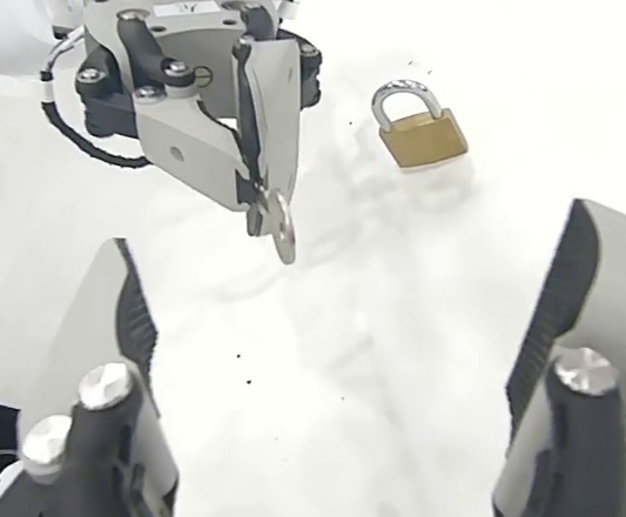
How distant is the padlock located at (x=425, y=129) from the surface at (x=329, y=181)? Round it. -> Looks like 3 inches.
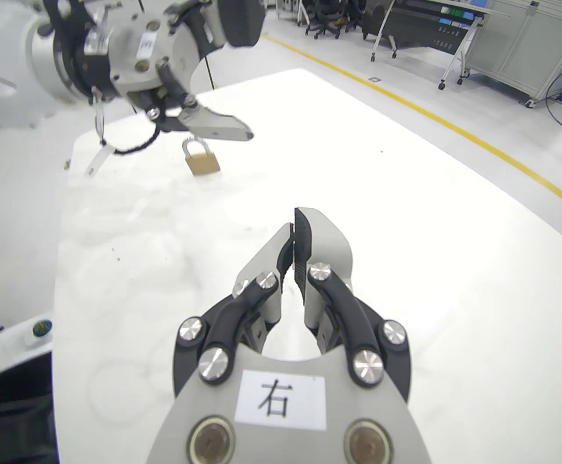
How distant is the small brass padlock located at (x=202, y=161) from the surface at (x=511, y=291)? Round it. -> Looks like 16 inches.
